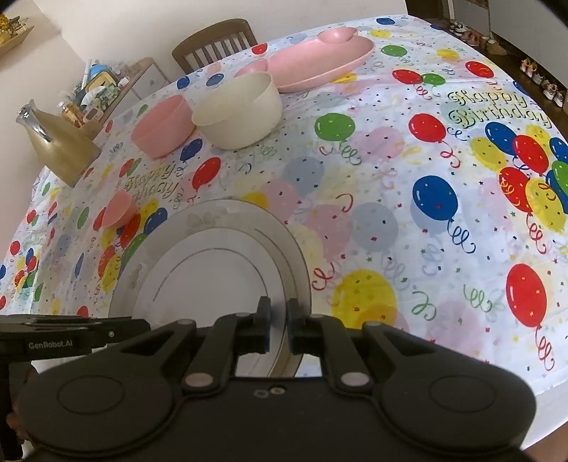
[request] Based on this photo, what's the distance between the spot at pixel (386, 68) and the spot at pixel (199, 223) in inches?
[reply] Approximately 13.3 inches.
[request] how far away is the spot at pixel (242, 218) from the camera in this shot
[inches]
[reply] Approximately 7.3 inches.
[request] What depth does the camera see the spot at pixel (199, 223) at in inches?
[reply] Approximately 8.0 inches.
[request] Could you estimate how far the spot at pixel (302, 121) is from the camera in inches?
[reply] Approximately 11.8 inches.
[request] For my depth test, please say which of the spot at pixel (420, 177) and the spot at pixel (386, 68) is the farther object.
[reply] The spot at pixel (386, 68).
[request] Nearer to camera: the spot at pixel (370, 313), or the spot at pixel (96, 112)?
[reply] The spot at pixel (370, 313).
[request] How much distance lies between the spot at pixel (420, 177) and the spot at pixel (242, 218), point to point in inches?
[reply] Approximately 6.2 inches.
